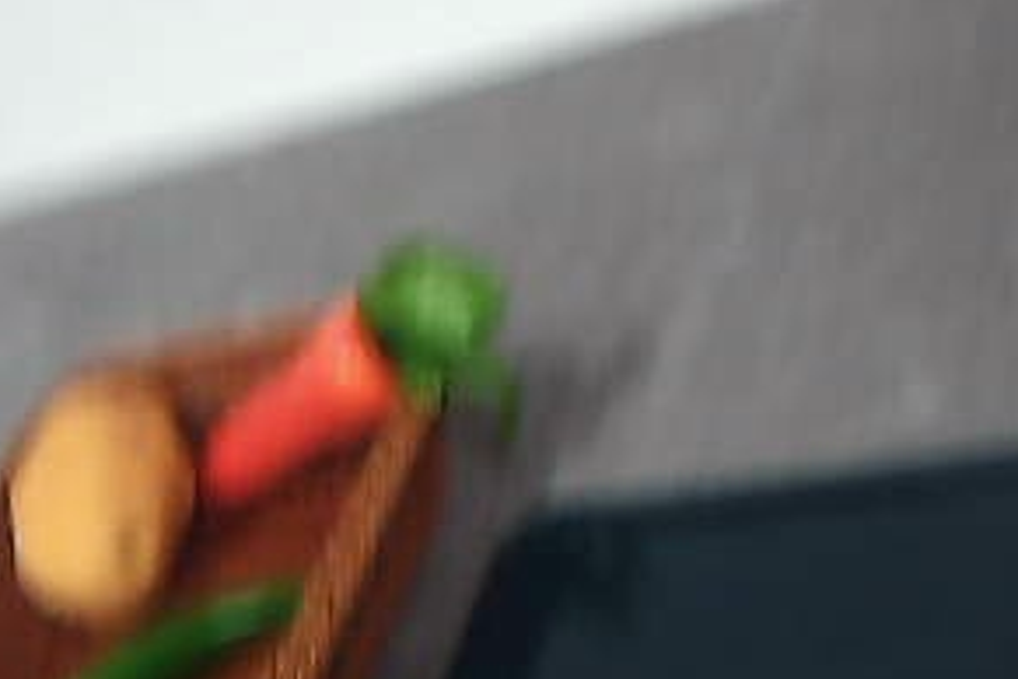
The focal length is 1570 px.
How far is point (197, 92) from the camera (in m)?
0.897
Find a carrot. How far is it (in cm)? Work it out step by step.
Location: (330, 397)
Edge pixels: (264, 383), (330, 451)
Apparent span = sqrt((330 - 264)^2 + (451 - 383)^2) = 95 px
Actual span ≈ 3.3 cm
Depth = focal length * actual span / apparent span = 1570 * 3.3 / 95 = 54.5 cm
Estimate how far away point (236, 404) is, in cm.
59.5
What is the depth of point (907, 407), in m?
0.505
